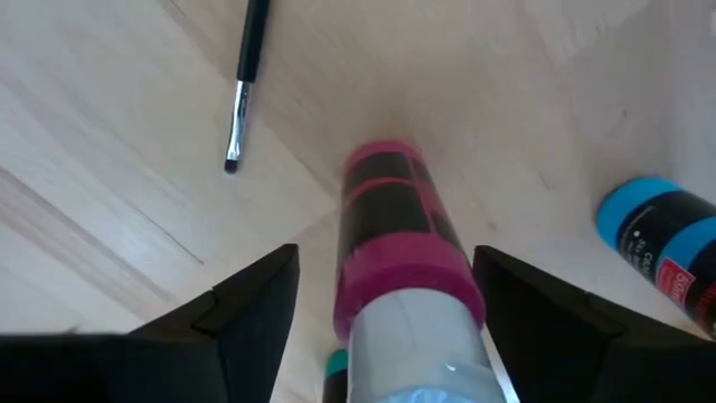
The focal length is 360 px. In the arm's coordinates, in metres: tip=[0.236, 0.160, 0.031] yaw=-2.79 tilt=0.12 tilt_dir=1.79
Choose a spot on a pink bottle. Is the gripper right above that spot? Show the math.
Pink bottle: at (392, 236)
Where the gripper would land: (383, 194)
Gap right in the image: about -0.002 m
Gap up in the image: about 0.023 m, ignoring height (the point only appears below the landing spot because of the viewpoint)
Image right, in the arm's axes = (cos(yaw), sin(yaw)) = (cos(-2.79), sin(-2.79)) = (-0.939, -0.344)
Image up, in the arm's axes = (-sin(yaw), cos(yaw)) = (0.344, -0.939)
Move = gap right * image right + gap up * image up = -0.002 * (-0.939, -0.344) + 0.023 * (0.344, -0.939) = (0.010, -0.021) m
New position = tip + move = (0.236, 0.160) + (0.010, -0.021) = (0.246, 0.139) m
Length of the move = sqrt(0.010^2 + (-0.021)^2) = 0.023 m
Lined up (within 0.02 m)? 0.023 >= 0.02, so no
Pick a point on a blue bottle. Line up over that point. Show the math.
Blue bottle: at (660, 246)
Where the gripper would land: (383, 194)
Gap right in the image: about 0.093 m
Gap up in the image: about -0.004 m
Image right, in the arm's axes = (cos(yaw), sin(yaw)) = (cos(-2.79), sin(-2.79)) = (-0.939, -0.344)
Image up, in the arm's axes = (-sin(yaw), cos(yaw)) = (0.344, -0.939)
Move = gap right * image right + gap up * image up = 0.093 * (-0.939, -0.344) + (-0.004) * (0.344, -0.939) = (-0.089, -0.028) m
New position = tip + move = (0.236, 0.160) + (-0.089, -0.028) = (0.147, 0.132) m
Length of the move = sqrt((-0.089)^2 + (-0.028)^2) = 0.093 m
Already lined up (within 0.02 m)? 0.093 >= 0.02, so no
